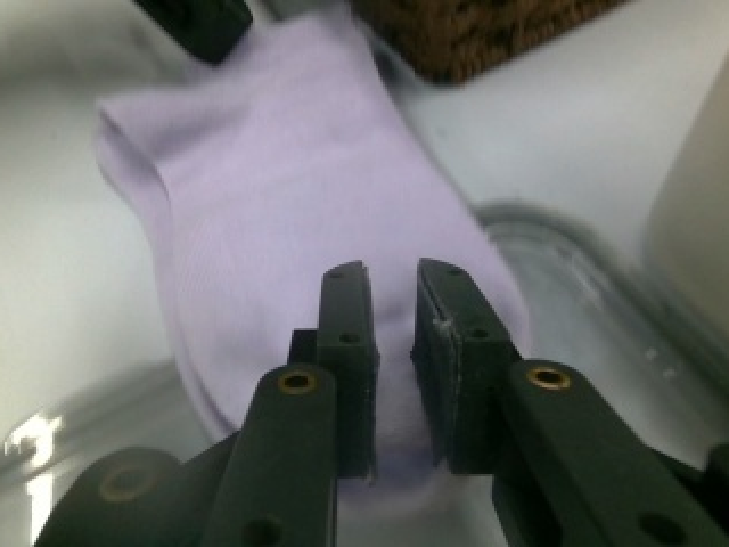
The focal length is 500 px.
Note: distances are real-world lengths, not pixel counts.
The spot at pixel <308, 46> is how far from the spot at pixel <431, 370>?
142mm

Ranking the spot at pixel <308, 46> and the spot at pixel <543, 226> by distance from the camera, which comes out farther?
the spot at pixel <308, 46>

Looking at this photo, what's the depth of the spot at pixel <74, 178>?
182mm

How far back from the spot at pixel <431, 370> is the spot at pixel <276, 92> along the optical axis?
90mm

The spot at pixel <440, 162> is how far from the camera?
165mm

